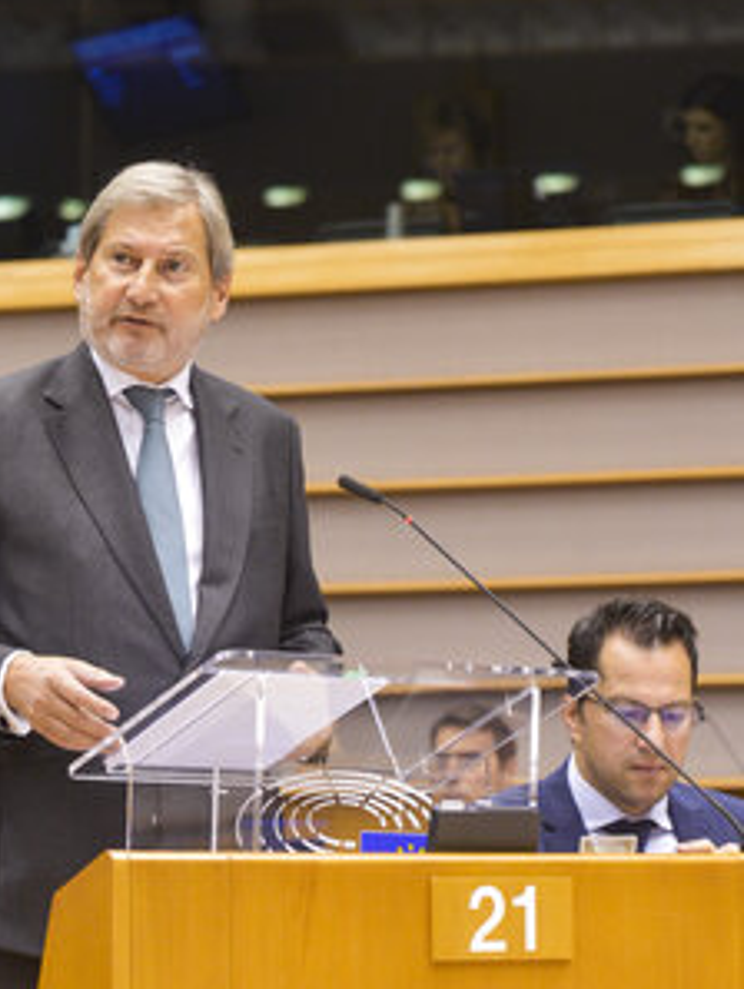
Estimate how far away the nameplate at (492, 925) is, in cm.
490.3
